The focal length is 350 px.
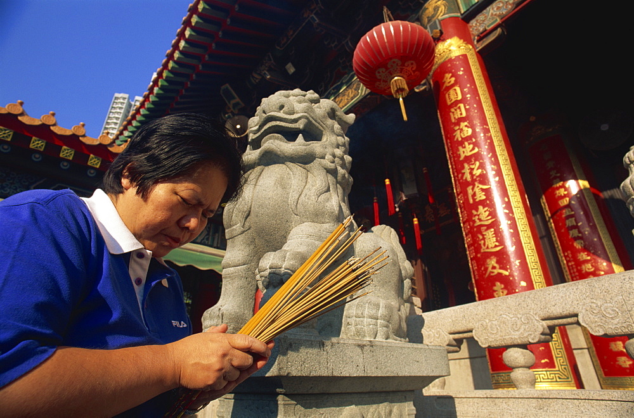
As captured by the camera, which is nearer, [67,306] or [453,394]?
[67,306]

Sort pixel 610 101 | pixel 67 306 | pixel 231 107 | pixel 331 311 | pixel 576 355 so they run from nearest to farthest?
pixel 67 306
pixel 331 311
pixel 576 355
pixel 610 101
pixel 231 107

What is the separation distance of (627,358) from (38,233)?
15.8 ft

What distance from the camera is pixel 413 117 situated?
19.1ft

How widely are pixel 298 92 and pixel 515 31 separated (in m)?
3.71

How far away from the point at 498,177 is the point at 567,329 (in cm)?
213

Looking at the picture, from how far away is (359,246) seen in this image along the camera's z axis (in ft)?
6.06

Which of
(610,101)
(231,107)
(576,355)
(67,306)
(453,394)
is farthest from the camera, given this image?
(231,107)

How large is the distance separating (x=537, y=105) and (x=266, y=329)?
5.86m

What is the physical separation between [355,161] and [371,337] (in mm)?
5436

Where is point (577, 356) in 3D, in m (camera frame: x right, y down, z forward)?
(2.92, 1.65, 3.90)

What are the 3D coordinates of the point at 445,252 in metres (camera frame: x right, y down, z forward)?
(2.41, 0.82, 6.54)

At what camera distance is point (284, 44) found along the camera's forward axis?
203 inches

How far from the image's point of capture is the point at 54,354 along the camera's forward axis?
0.44 meters

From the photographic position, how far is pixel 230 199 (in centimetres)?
107

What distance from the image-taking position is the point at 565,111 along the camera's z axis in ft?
16.4

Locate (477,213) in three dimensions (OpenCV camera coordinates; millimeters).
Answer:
(1513, 45, 3287)

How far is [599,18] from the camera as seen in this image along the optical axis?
4.23 metres

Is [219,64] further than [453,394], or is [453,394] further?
[219,64]

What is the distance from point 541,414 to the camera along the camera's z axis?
5.41ft

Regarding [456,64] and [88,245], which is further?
[456,64]

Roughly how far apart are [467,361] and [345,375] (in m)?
3.50

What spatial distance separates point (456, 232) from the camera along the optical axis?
6.43 meters
